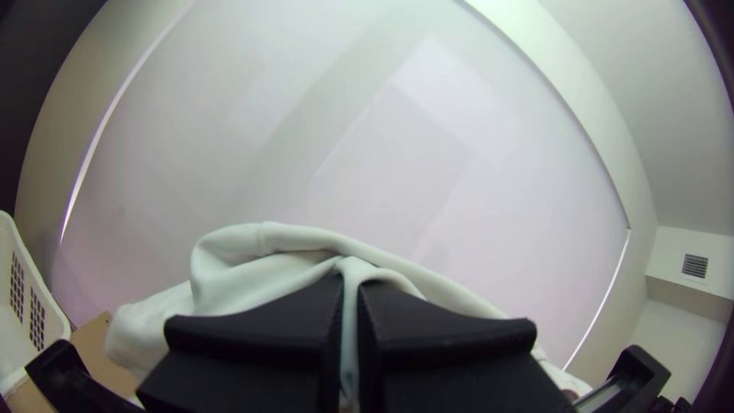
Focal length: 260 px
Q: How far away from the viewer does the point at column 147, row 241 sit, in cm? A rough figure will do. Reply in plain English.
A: From the viewpoint of this photo, the point at column 147, row 241 is 50 centimeters away.
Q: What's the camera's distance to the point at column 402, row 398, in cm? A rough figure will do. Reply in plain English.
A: The point at column 402, row 398 sits 3 centimeters from the camera.
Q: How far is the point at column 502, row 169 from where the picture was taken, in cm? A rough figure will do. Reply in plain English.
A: The range from the camera to the point at column 502, row 169 is 60 centimeters.
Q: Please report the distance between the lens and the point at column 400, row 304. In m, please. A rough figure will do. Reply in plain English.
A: The estimated depth of the point at column 400, row 304 from the camera is 0.07 meters.
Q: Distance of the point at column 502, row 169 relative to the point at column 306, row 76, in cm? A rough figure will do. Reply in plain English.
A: The 3D distance between the point at column 306, row 76 and the point at column 502, row 169 comes to 54 centimeters.
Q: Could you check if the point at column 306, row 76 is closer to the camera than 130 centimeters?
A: Yes
